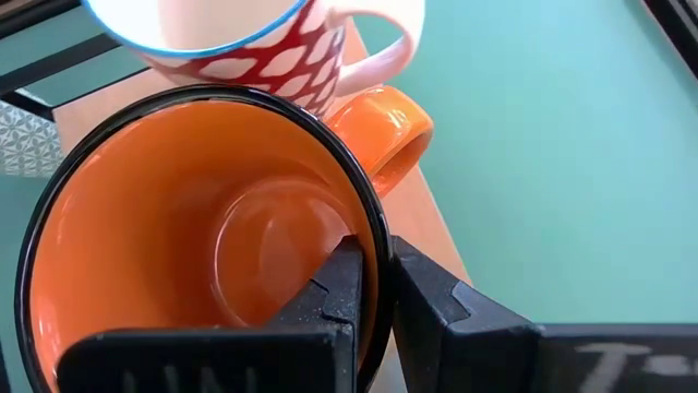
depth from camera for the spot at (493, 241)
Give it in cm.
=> 32.7 centimetres.
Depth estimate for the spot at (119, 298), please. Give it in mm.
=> 128 millimetres.
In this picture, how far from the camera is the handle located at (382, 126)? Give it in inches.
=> 4.5 inches.
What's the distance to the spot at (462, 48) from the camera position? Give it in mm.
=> 362 millimetres.
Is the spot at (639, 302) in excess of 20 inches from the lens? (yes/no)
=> No.
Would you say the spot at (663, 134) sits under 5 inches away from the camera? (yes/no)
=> No.
